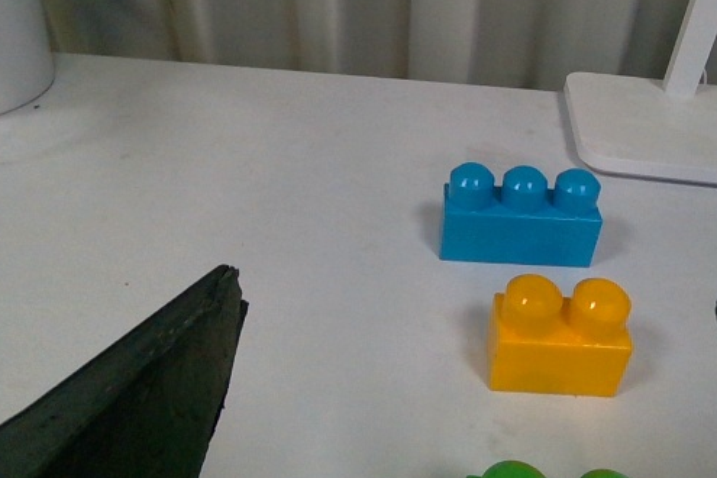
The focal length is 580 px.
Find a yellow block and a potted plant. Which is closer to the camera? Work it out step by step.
Yellow block: at (554, 345), depth ≈ 27.6 cm
Potted plant: at (3, 48), depth ≈ 48.5 cm
Depths: 27.6 < 48.5
Closer: yellow block
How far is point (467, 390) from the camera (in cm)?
29.7
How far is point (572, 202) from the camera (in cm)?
35.5
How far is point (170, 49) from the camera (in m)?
0.71
